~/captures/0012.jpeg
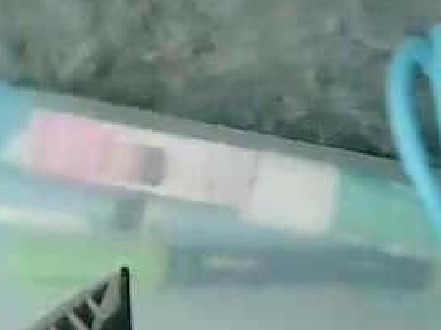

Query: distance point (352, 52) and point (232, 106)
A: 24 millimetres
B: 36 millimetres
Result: B
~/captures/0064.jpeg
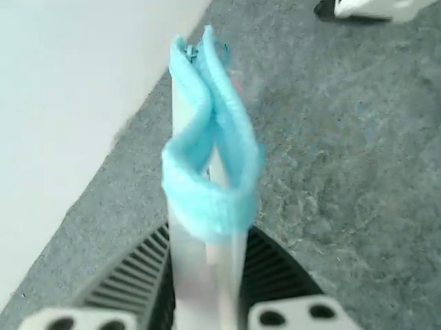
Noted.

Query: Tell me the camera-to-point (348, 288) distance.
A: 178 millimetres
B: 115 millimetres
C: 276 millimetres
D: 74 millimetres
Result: C
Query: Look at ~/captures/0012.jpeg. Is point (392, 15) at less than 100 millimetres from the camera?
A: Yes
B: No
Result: B
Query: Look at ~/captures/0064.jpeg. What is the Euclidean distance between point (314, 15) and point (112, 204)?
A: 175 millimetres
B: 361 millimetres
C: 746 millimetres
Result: B
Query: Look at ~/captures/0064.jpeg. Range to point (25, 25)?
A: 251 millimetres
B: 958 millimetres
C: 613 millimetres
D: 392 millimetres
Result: D
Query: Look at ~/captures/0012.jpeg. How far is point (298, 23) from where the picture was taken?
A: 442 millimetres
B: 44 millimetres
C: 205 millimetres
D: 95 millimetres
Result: C
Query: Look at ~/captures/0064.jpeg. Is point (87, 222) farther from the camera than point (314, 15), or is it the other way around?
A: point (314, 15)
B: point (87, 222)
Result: B
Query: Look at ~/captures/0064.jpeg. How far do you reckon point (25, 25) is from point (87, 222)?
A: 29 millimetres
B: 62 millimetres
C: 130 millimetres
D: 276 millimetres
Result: D
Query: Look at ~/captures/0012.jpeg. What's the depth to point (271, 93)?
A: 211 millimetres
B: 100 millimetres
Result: A
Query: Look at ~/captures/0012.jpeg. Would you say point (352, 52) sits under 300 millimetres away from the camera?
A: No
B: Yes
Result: B
